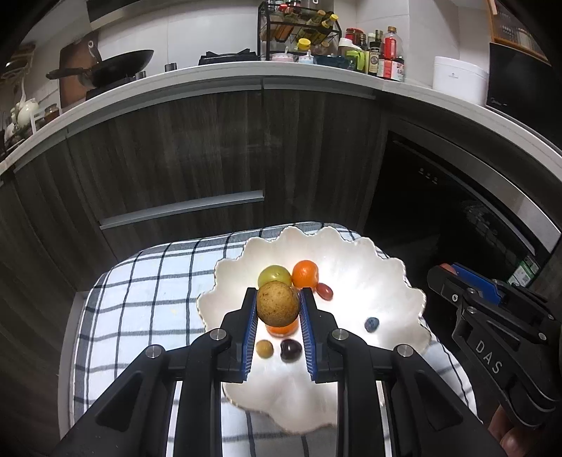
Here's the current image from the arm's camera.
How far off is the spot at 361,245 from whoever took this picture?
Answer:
about 315 mm
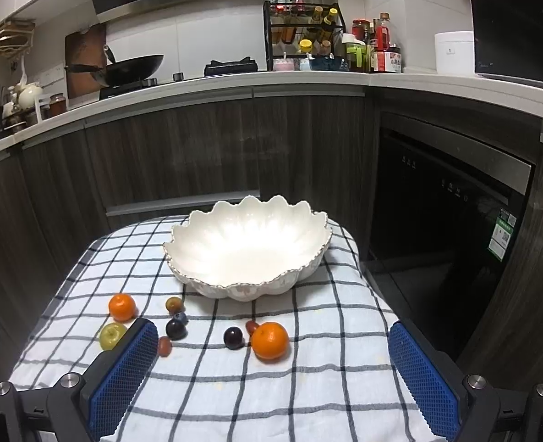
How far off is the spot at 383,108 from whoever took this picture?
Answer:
about 775 mm
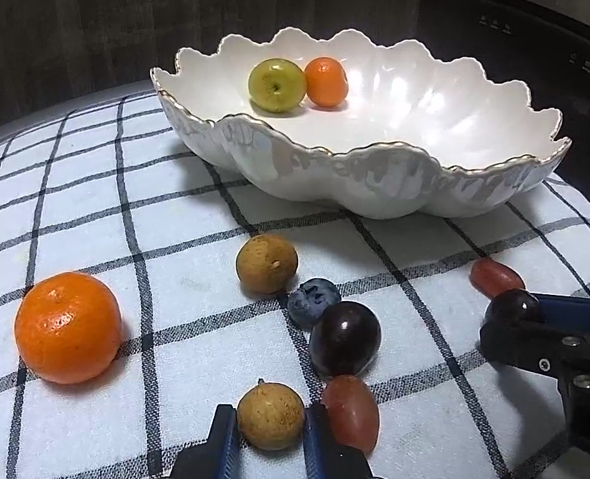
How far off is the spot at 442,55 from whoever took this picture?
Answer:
about 668 mm
